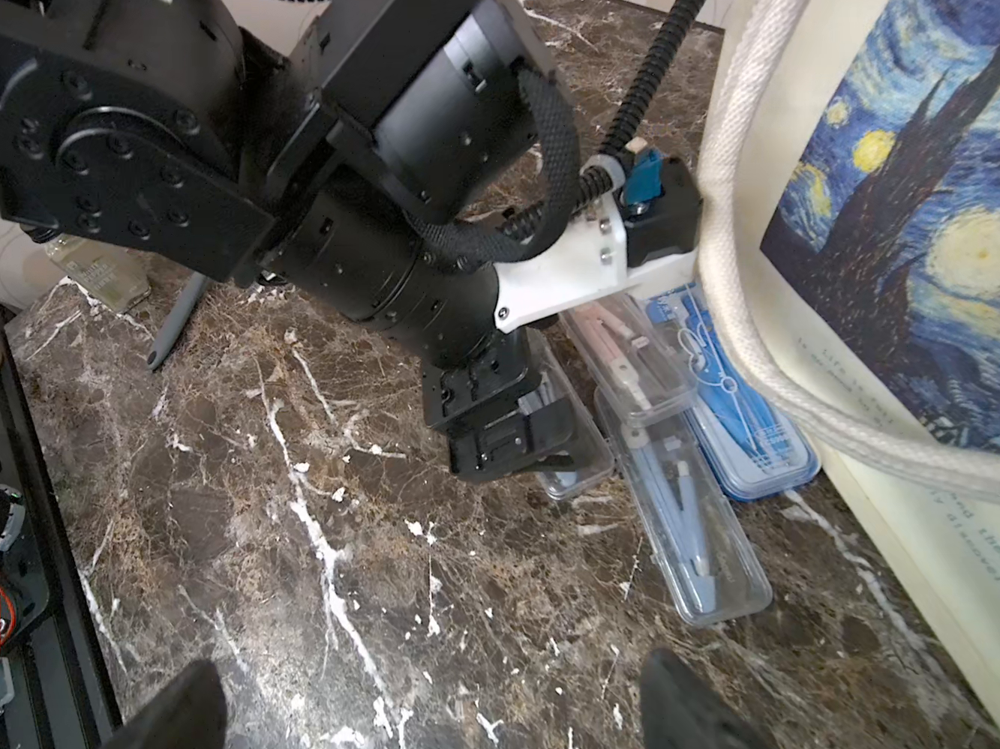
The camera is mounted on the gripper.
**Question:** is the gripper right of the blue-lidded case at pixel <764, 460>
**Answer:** No

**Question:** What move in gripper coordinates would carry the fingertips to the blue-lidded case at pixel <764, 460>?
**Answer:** 18.4 cm right, 6.8 cm down, 17.4 cm forward

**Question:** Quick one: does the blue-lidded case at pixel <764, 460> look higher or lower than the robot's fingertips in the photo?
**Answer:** Higher

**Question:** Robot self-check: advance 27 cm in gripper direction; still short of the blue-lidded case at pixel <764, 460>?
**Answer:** No

